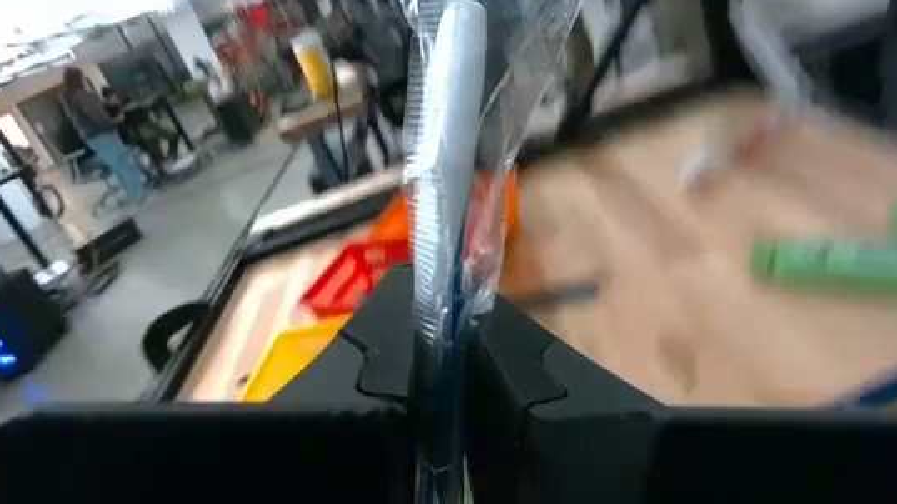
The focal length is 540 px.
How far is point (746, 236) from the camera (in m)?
0.457
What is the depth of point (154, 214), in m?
5.195
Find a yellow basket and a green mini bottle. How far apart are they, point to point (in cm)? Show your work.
Yellow basket: pixel (300, 344), depth ~ 50.6 cm
Green mini bottle: pixel (837, 264), depth ~ 35.9 cm
Gap across the image ~ 39.2 cm
Depth gap = 50.6 - 35.9 = 14.7 cm
Straight-line distance = sqrt(gap across the image**2 + depth gap**2) = sqrt(39.2**2 + 14.7**2) = 41.9 cm
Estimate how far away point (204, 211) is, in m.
4.910
